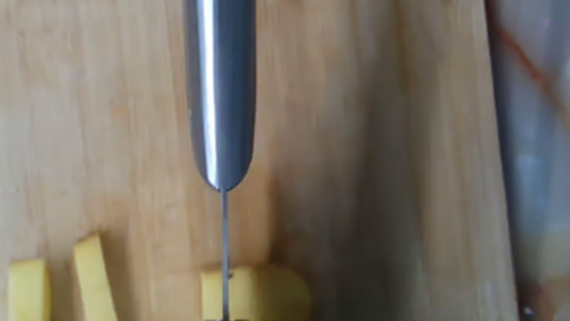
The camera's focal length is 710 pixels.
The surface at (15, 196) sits 29 centimeters from the camera.
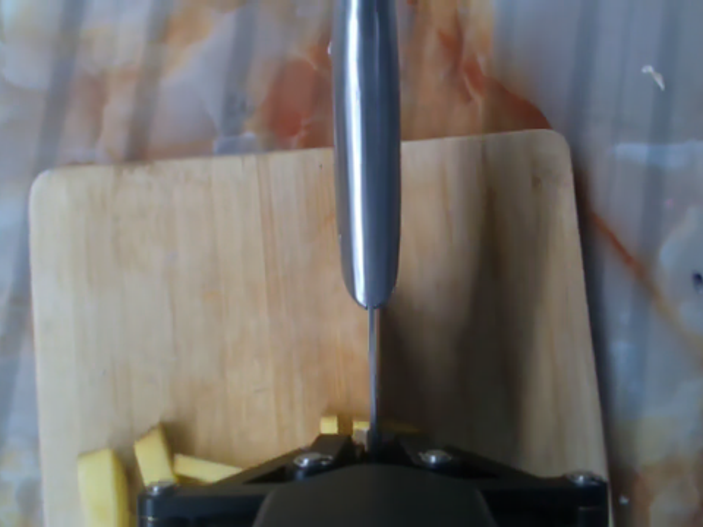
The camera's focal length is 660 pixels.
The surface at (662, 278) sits 30 centimeters from the camera.
